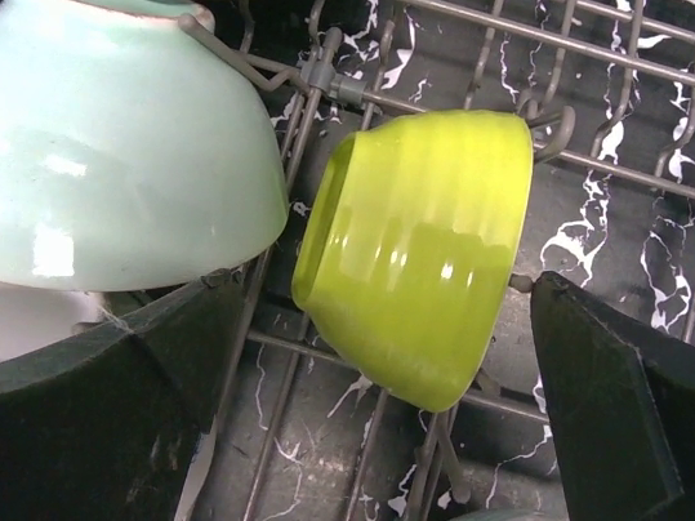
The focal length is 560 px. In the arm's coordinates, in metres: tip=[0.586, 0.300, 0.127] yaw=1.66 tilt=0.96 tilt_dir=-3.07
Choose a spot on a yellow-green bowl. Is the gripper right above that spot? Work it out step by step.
Yellow-green bowl: at (411, 236)
Going straight down, the gripper lands at: (381, 282)
Gap right in the image ≈ 0.008 m
Gap up in the image ≈ 0.013 m
Image right, in the arm's axes = (cos(yaw), sin(yaw)) = (cos(1.66), sin(1.66)) = (-0.089, 0.996)
Image up, in the arm's axes = (-sin(yaw), cos(yaw)) = (-0.996, -0.089)
Move = gap right * image right + gap up * image up = 0.008 * (-0.089, 0.996) + 0.013 * (-0.996, -0.089) = (-0.014, 0.007) m
Goal = tip + move = (0.586, 0.300) + (-0.014, 0.007) = (0.572, 0.307) m
Distance to move = sqrt((-0.014)^2 + 0.007^2) = 0.016 m
Lined up (within 0.02 m)? 0.016 < 0.02, so yes
